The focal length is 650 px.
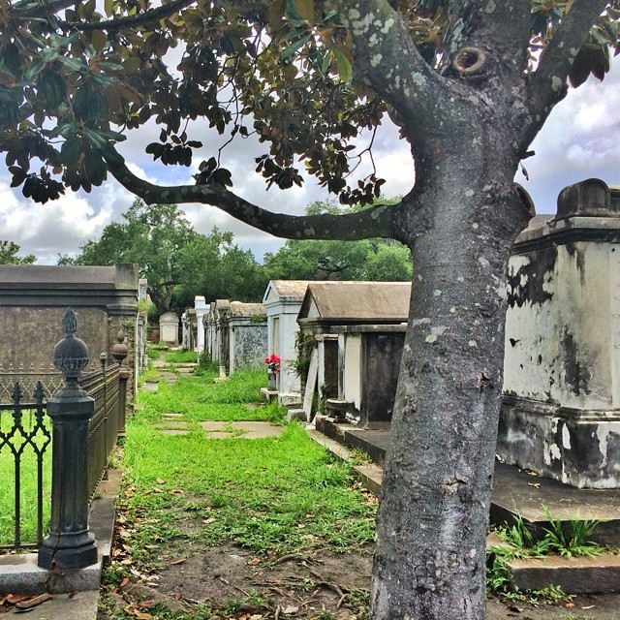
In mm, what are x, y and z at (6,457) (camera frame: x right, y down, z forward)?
(-3546, 1725, 7535)

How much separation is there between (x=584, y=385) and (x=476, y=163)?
3198 mm

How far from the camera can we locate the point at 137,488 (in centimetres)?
648

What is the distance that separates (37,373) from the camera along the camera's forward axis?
10227 millimetres

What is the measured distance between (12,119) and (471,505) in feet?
9.91

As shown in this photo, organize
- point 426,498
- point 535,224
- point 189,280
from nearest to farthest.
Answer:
point 426,498
point 535,224
point 189,280

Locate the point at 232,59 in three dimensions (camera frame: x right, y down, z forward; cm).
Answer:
(-73, -238, 614)

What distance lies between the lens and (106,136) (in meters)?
3.11

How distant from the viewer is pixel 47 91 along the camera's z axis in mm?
2982

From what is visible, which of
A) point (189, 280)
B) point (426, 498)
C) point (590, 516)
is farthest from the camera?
point (189, 280)

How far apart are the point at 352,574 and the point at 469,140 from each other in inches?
117

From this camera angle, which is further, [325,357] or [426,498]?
[325,357]

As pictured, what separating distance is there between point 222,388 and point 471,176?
14084 millimetres

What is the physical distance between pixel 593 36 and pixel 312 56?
163 centimetres

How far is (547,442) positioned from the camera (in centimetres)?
554

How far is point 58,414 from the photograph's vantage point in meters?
3.67

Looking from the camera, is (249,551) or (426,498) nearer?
(426,498)

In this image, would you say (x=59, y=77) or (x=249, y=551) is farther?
(x=249, y=551)

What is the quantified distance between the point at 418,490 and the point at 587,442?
10.3ft

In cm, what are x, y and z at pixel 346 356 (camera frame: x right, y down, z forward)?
(54, 70, 962)

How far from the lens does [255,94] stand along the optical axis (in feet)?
20.3

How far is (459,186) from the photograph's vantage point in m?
2.70

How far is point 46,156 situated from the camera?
419 centimetres
